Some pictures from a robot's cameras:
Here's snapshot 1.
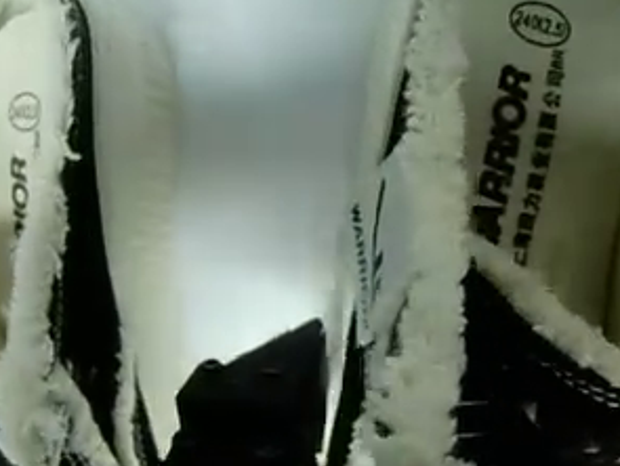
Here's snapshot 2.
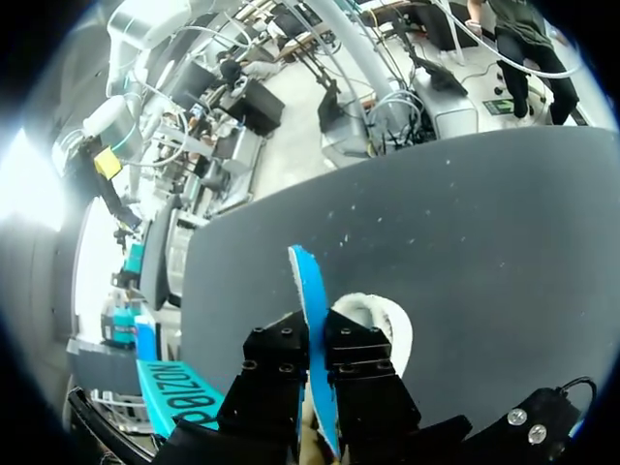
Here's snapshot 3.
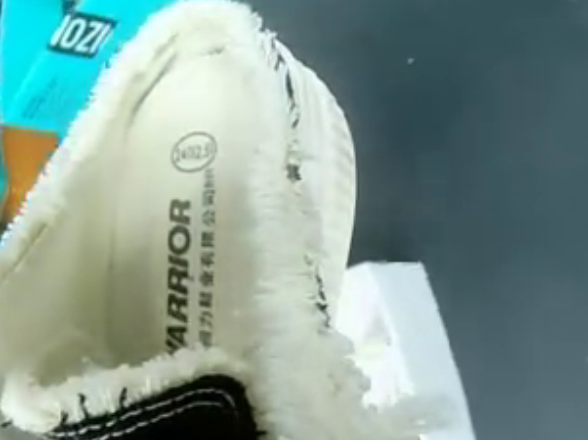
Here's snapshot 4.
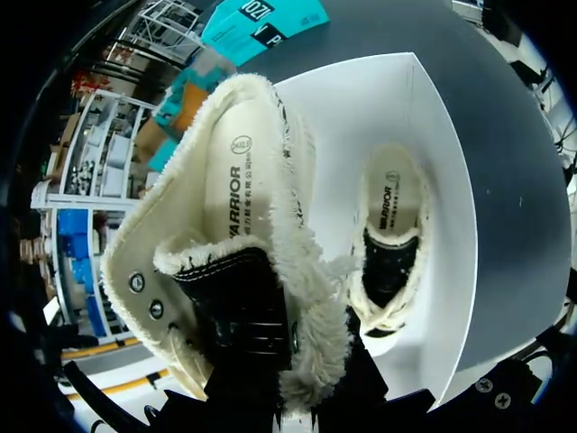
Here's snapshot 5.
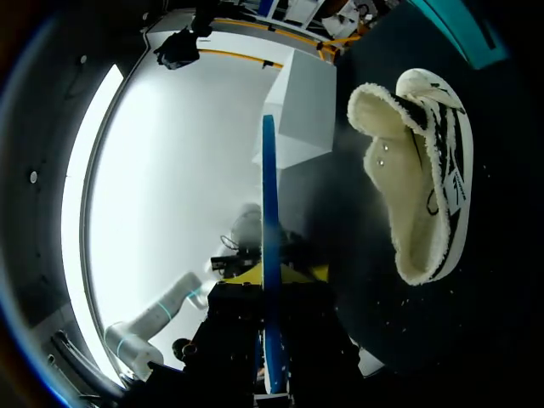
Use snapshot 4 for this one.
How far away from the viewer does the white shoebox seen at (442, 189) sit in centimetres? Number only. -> 19.4
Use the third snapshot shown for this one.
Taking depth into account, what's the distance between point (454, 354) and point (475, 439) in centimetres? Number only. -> 7.6
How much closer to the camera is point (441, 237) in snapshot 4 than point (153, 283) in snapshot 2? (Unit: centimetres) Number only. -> 73.3
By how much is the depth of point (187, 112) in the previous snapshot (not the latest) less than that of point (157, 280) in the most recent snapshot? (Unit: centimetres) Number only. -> 18.0
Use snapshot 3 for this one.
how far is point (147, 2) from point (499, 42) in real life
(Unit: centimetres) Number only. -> 34.6
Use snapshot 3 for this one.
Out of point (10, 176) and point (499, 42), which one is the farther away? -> point (10, 176)
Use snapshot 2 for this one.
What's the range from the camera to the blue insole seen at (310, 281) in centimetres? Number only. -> 10.7
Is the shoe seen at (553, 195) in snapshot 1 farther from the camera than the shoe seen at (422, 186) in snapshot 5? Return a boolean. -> False
